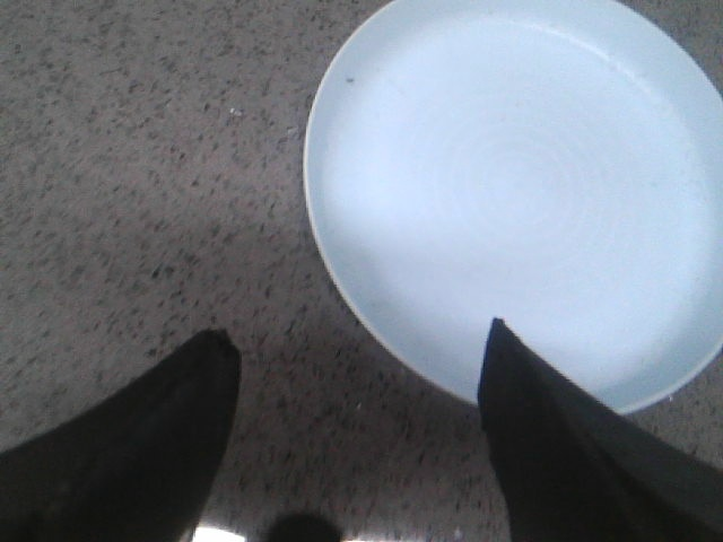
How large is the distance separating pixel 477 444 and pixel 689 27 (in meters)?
0.232

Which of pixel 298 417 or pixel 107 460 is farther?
pixel 298 417

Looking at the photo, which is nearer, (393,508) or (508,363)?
(508,363)

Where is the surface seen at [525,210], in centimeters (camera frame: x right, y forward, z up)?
(7.0, 23.8, 1.5)

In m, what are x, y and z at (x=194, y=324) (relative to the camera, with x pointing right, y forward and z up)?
(-0.063, 0.208, -0.029)

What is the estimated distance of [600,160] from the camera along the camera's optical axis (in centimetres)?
25.0

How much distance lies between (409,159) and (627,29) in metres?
0.133

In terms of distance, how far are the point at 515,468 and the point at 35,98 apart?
0.757 feet

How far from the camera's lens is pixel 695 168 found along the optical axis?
254 millimetres

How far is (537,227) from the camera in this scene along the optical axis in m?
0.236

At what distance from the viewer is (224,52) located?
24.7 centimetres

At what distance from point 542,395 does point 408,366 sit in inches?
4.94

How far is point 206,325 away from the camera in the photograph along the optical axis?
20.8cm

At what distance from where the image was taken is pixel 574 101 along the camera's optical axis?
10.17 inches

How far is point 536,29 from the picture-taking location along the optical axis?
0.267 meters

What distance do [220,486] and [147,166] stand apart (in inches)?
4.95

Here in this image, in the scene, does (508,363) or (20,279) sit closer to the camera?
(508,363)

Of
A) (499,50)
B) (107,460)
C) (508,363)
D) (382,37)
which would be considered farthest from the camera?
(499,50)

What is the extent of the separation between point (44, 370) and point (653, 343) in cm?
23.2

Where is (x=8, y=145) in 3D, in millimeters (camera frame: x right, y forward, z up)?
(-141, 222, 40)

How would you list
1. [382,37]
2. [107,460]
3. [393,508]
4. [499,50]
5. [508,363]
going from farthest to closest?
[499,50] > [382,37] > [393,508] > [508,363] > [107,460]

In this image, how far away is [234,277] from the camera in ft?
0.707

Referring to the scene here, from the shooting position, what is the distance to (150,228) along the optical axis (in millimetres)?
218
